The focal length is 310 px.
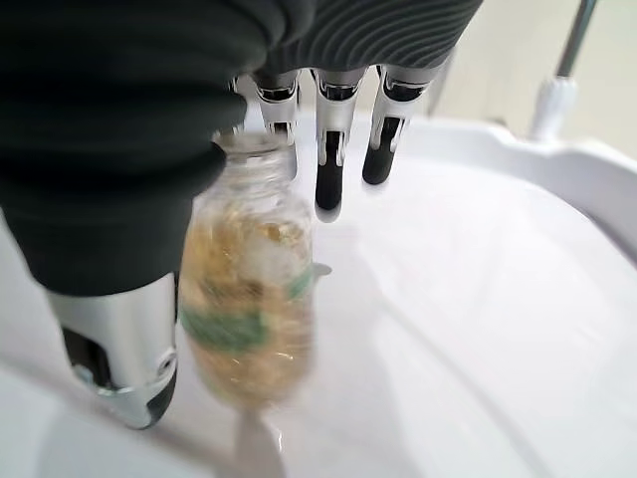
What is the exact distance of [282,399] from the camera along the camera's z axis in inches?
4.69

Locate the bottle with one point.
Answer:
(248, 308)
